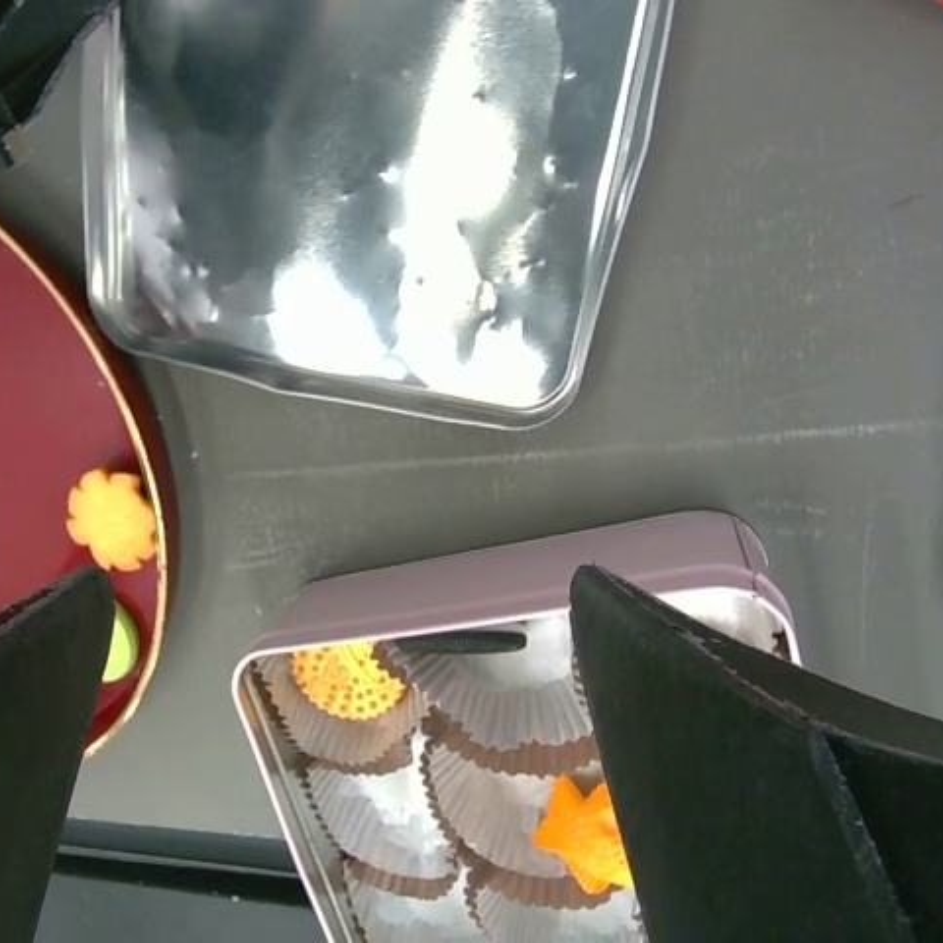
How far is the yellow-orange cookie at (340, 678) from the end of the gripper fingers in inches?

6.5 inches.

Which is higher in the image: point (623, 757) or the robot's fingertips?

The robot's fingertips.

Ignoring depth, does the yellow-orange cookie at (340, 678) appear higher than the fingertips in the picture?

No.

